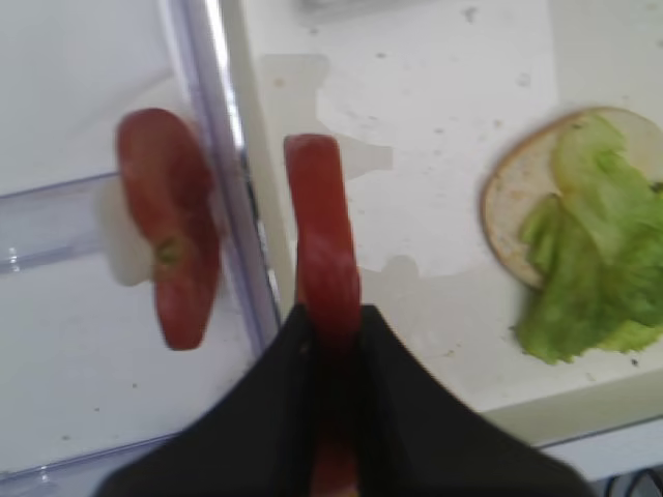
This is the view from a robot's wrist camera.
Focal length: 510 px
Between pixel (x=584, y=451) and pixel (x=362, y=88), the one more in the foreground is pixel (x=362, y=88).
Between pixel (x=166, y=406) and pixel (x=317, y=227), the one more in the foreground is pixel (x=317, y=227).
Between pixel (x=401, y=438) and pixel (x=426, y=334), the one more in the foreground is pixel (x=401, y=438).
